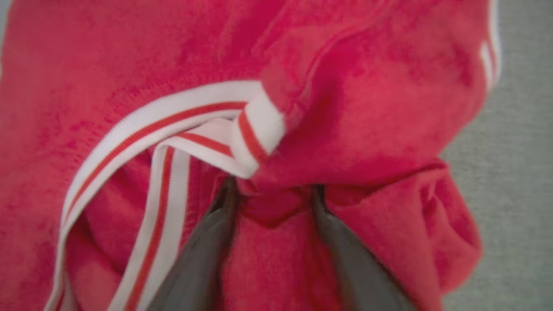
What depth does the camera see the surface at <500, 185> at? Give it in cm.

Roughly 10.3 centimeters.

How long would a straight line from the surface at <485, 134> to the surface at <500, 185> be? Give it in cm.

Roughly 2.7 centimeters.

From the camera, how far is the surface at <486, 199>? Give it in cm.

Roughly 10.2 centimeters.

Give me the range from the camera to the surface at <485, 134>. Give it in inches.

Roughly 4.3 inches.

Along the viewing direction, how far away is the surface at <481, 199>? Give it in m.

Roughly 0.103 meters.

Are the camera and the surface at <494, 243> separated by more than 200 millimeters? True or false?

False.

